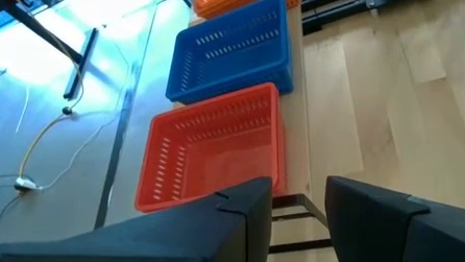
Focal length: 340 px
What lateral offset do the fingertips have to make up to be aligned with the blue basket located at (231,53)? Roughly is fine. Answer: left by 6 cm
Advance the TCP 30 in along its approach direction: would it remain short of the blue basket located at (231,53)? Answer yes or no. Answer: no
